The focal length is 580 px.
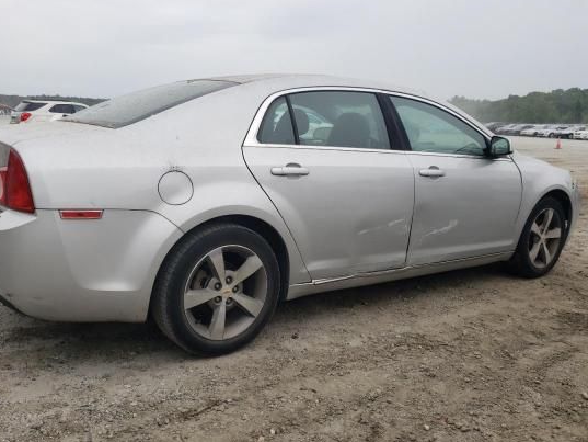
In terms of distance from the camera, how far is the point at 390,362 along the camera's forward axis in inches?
122

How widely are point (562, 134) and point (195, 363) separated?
5734 centimetres

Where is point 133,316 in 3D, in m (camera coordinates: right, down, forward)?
(-0.78, 0.46, 2.77)

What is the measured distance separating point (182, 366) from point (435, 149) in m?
2.21

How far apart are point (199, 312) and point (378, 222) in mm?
1227

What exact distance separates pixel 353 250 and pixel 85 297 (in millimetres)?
1576

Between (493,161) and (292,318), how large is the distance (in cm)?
189

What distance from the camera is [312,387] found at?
2790mm

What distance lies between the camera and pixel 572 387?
2903 mm

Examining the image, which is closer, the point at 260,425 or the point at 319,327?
the point at 260,425

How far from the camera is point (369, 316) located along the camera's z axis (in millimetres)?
3780

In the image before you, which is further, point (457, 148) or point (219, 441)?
point (457, 148)

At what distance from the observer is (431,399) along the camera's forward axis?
2.73 metres

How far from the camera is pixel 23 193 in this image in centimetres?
253

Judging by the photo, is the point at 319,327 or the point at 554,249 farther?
the point at 554,249

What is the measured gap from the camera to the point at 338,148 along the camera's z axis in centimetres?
345

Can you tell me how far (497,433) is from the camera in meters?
2.47

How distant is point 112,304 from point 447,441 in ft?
5.23

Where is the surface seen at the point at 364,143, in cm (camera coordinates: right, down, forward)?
(44, -48, 361)

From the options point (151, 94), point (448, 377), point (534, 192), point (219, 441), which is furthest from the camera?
point (534, 192)

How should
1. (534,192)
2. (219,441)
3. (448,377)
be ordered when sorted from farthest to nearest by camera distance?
(534,192), (448,377), (219,441)

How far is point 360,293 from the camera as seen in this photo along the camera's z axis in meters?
4.23

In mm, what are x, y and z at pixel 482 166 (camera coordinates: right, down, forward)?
(1341, -391, 4168)
